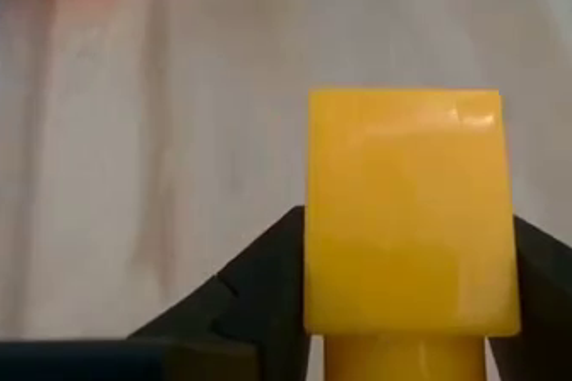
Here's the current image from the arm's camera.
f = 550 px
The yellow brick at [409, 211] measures 3.0 cm across.
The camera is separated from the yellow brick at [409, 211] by 8.2 cm.
